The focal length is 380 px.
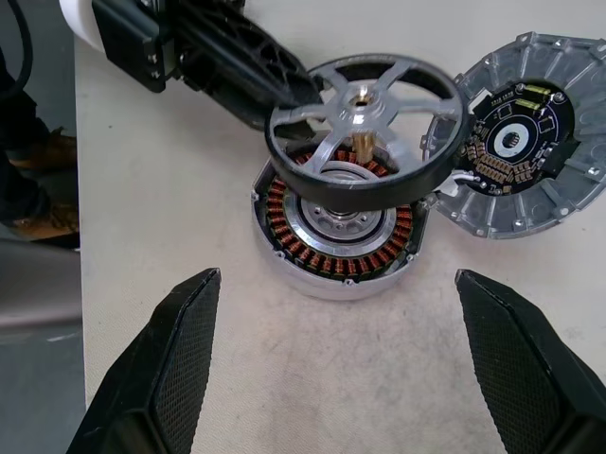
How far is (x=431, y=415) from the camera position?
168 mm

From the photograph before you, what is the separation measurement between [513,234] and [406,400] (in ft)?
0.289

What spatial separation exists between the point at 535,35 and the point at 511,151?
48mm

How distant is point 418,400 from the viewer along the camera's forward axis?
0.171 metres

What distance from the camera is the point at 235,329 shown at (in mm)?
179

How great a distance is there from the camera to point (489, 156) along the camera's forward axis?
170 mm

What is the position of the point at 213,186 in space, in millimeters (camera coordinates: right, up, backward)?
(-48, 24, -215)

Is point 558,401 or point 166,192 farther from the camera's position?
point 166,192

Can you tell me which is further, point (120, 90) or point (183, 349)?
point (120, 90)

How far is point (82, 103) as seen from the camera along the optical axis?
233 millimetres

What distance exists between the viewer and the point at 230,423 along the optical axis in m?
0.160

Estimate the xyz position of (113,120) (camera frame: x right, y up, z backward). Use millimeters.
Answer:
(-115, 67, -230)

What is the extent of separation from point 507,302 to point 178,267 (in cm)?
15.2

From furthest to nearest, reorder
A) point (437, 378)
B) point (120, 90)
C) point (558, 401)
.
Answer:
point (120, 90) → point (437, 378) → point (558, 401)

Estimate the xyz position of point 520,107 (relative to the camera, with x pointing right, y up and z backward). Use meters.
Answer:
(0.098, 0.053, -0.161)

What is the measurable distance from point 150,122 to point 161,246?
0.287 ft

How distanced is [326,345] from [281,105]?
0.369 feet

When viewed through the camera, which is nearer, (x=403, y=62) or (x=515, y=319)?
(x=515, y=319)

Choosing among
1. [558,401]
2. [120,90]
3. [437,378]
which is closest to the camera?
[558,401]

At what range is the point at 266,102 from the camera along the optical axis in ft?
0.506

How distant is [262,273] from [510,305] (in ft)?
0.427

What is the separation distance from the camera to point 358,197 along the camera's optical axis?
13.0cm

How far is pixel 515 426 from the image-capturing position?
74mm
